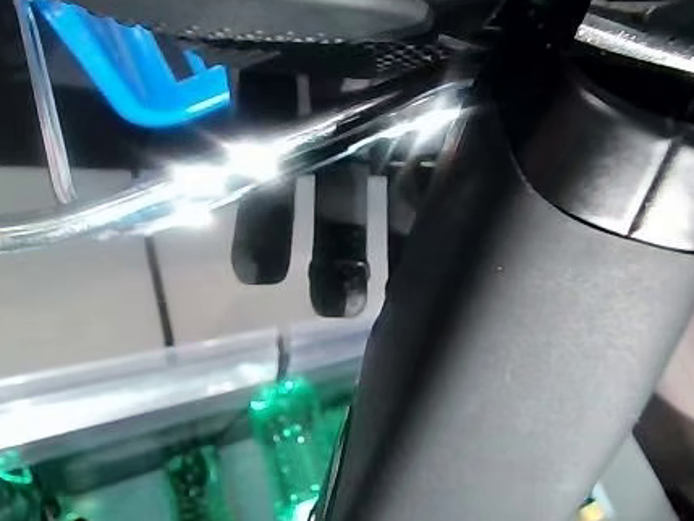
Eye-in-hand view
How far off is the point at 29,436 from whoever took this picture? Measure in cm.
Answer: 34.8 cm
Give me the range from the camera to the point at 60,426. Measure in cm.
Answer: 35.7 cm
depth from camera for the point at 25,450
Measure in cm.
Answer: 34.9 cm
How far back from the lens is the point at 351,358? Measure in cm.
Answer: 48.1 cm
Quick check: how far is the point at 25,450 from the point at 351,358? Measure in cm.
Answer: 23.9 cm
